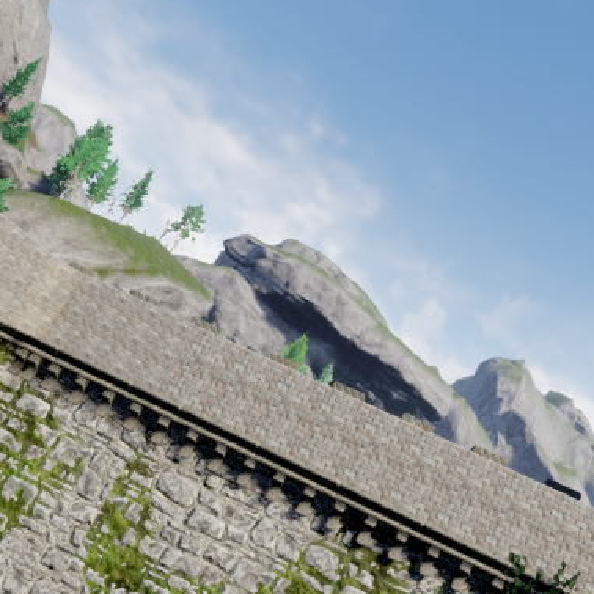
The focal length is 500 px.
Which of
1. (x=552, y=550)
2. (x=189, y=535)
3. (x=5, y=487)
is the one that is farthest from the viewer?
(x=5, y=487)

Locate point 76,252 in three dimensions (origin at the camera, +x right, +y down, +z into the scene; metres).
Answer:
(-22.44, -4.12, 55.65)

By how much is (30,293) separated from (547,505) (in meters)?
17.0

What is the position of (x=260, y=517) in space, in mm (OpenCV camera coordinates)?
(-1073, 6704, 14645)

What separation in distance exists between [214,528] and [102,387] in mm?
5622

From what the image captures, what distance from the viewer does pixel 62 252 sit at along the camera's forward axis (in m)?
54.7

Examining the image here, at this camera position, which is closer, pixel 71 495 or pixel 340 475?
pixel 340 475

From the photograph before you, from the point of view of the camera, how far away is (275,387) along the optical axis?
1559 centimetres

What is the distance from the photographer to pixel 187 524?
14.8 m

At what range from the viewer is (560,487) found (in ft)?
57.0

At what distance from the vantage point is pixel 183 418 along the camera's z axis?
15659mm

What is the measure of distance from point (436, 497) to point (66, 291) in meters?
13.4

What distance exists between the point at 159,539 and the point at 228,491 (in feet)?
7.91

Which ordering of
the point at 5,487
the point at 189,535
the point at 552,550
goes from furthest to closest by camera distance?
the point at 5,487, the point at 189,535, the point at 552,550

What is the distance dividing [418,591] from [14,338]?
14804mm

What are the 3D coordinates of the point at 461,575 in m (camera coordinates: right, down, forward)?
(4.77, 8.12, 13.32)

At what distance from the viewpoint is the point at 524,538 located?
13215 mm

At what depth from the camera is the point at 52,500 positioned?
15.5m

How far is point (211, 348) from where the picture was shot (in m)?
16.3

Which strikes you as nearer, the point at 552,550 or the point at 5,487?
the point at 552,550

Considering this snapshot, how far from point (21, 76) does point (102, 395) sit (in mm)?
77232

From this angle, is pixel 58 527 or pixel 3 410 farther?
pixel 3 410

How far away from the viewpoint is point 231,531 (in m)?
14.6
